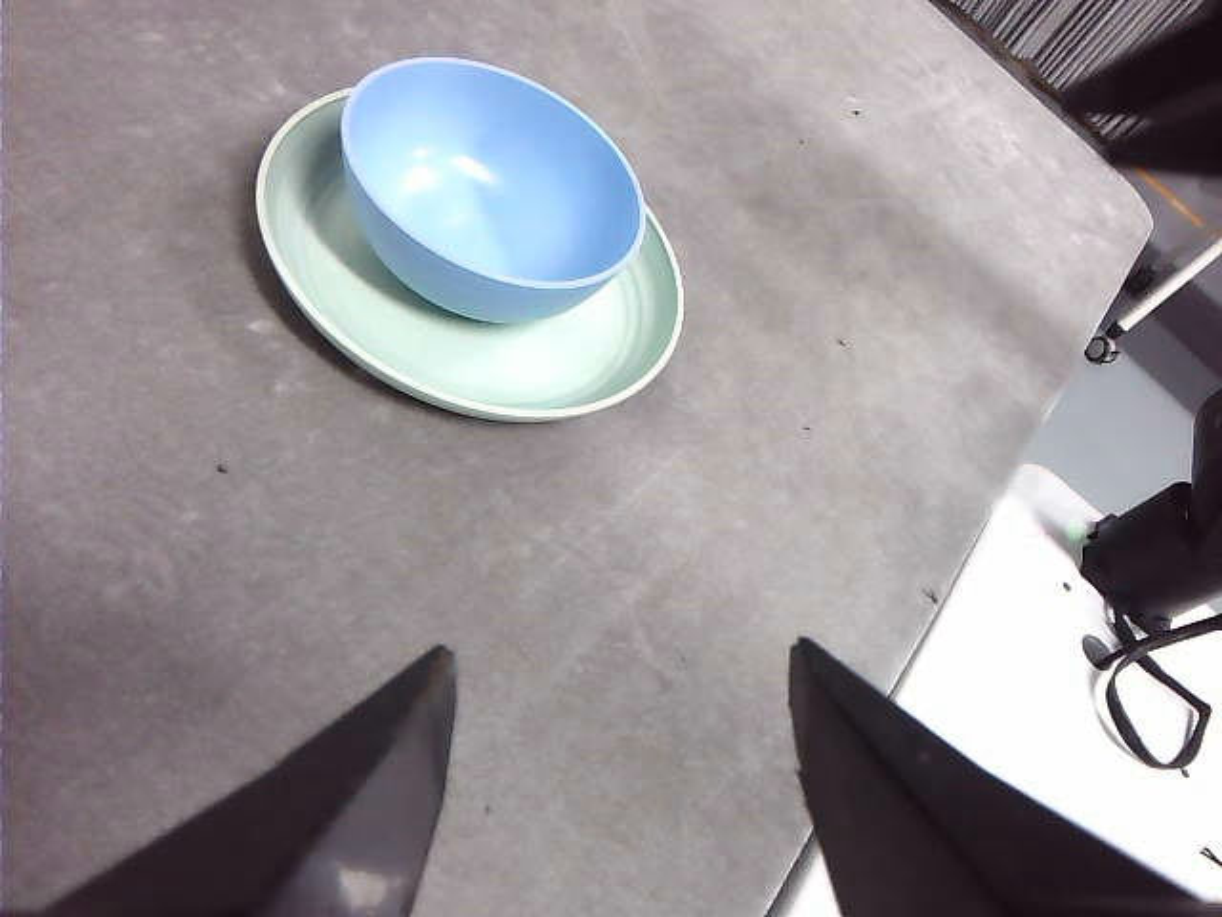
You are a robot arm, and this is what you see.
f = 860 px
How wide is the bowl from the gripper's point of view?
Something like 134 mm.

